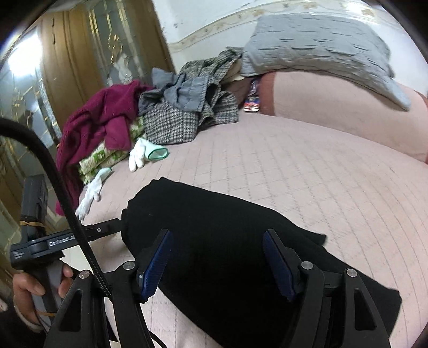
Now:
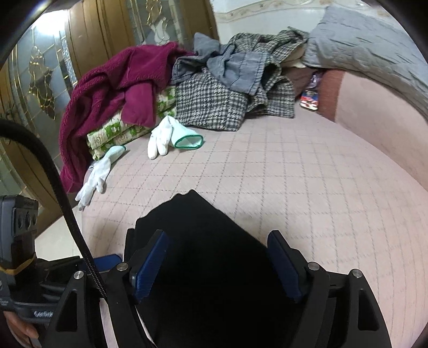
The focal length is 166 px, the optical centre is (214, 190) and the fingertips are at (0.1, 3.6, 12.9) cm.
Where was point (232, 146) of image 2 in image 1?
[189, 151]
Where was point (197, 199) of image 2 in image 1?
[165, 180]
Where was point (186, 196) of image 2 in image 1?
[159, 181]
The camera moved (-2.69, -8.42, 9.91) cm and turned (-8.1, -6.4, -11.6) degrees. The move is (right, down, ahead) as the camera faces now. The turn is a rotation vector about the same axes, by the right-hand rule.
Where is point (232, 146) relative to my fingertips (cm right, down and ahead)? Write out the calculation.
In image 1: (189, 151)
Lens distortion: small
Corrected for the turn = (189, 151) rotated by (8.1, 6.4, 11.6) degrees = (218, 123)
Disparity in y = 123 - 146 = -23 px
Pixels from centre = 123 - 190 = -67 px
Depth = (focal length · move down - pixels from centre · move ahead) / disparity = (166 · (-8.42) - (-67) · 9.91) / (-23) = (-1397.72 - (-663.97)) / (-23) = -733.75 / (-23) = 31.9 cm
Right of the camera ≈ 3.6 cm
Down from the camera ≈ -8.7 cm
From the fingertips = (right, down, depth) - fingertips = (3.6, -8.7, 31.9) - (0.1, 3.6, 12.9) = (3.5, -12.3, 19.0) cm
Would the fingertips close on that exact spot? no
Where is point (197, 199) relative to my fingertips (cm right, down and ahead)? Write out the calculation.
In image 1: (165, 180)
Lens distortion: small
Corrected for the turn = (165, 180) rotated by (8.1, 6.4, 11.6) degrees = (189, 149)
Disparity in y = 149 - 199 = -50 px
Pixels from centre = 149 - 190 = -41 px
Depth = (focal length · move down - pixels from centre · move ahead) / disparity = (166 · (-8.42) - (-41) · 9.91) / (-50) = (-1397.72 - (-406.31)) / (-50) = -991.41 / (-50) = 19.8 cm
Right of the camera = (x - centre x) · depth / focal length = (197 - 214) · 19.8 / 166 = -2.0 cm
Down from the camera = (y - centre y) · depth / focal length = (199 - 190) · 19.8 / 166 = 1.1 cm
From the fingertips = (right, down, depth) - fingertips = (-2.0, 1.1, 19.8) - (0.1, 3.6, 12.9) = (-2.1, -2.5, 6.9) cm
Would the fingertips close on that exact spot? no
